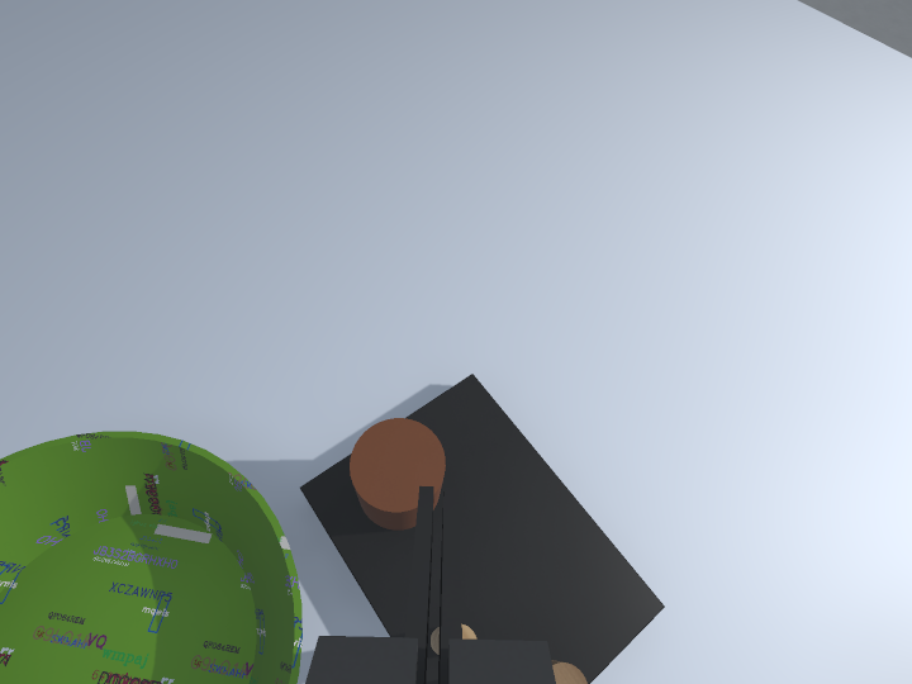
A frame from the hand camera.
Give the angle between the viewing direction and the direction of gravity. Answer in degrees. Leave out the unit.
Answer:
29
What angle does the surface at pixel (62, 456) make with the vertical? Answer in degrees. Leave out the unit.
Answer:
28
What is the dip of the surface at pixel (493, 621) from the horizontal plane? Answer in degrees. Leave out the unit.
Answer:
0
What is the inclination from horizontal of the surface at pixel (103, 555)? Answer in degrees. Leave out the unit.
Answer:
0
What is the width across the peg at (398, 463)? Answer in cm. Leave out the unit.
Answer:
3.1
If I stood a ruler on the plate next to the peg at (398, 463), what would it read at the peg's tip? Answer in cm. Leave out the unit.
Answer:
3.3
